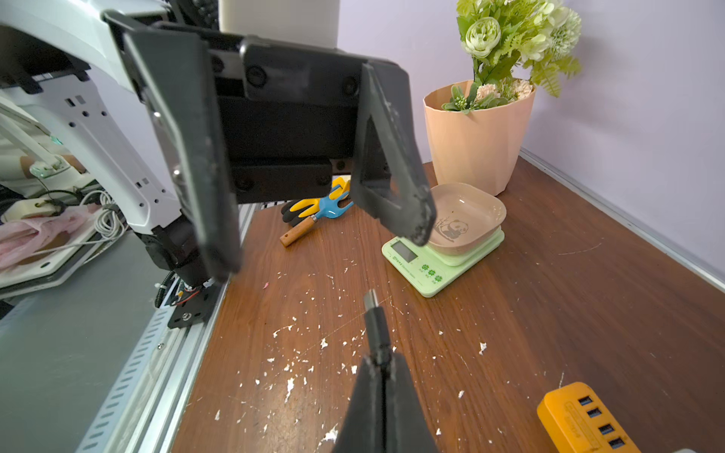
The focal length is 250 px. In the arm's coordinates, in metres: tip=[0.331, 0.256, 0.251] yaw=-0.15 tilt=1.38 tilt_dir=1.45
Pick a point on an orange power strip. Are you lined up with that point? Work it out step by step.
Orange power strip: pixel (582, 427)
Spot straight below the gripper: (376, 372)
Offset right in the image ≈ 0.155 m
Offset up in the image ≈ 0.033 m, ignoring height (the point only appears below the landing spot because of the viewpoint)
Image right, in the arm's axes = (cos(yaw), sin(yaw)) = (cos(-0.15), sin(-0.15)) = (0.989, -0.149)
Image up, in the arm's axes = (-sin(yaw), cos(yaw)) = (0.149, 0.989)
Move = offset right * image right + offset up * image up = 0.155 * (0.989, -0.149) + 0.033 * (0.149, 0.989) = (0.158, 0.010) m
New position = tip + move = (0.331, 0.256) + (0.158, 0.010) = (0.489, 0.266) m
Distance to move = sqrt(0.158^2 + 0.010^2) = 0.158 m
Lined up (within 0.02 m)? 0.158 >= 0.02, so no
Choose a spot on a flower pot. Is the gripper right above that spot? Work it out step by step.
Flower pot: pixel (474, 142)
Spot straight below the gripper: (376, 372)
Offset right in the image ≈ 0.158 m
Offset up in the image ≈ 0.390 m
Image right, in the arm's axes = (cos(yaw), sin(yaw)) = (cos(-0.15), sin(-0.15)) = (0.989, -0.149)
Image up, in the arm's axes = (-sin(yaw), cos(yaw)) = (0.149, 0.989)
Move = offset right * image right + offset up * image up = 0.158 * (0.989, -0.149) + 0.390 * (0.149, 0.989) = (0.214, 0.362) m
New position = tip + move = (0.331, 0.256) + (0.214, 0.362) = (0.545, 0.618) m
Distance to move = sqrt(0.214^2 + 0.362^2) = 0.421 m
Lined up (within 0.02 m)? 0.421 >= 0.02, so no
